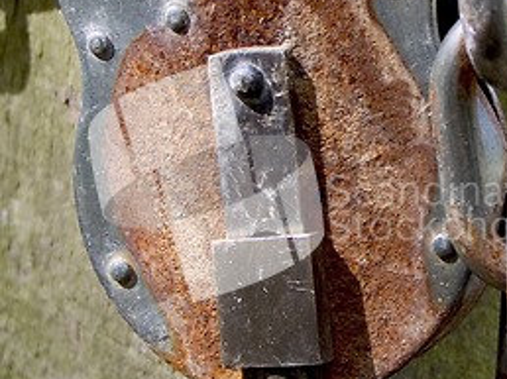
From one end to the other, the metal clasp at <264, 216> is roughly 0.056 m.
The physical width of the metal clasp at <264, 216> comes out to 0.017 m.
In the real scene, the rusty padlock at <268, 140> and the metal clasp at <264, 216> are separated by 0.013 m, point to point.
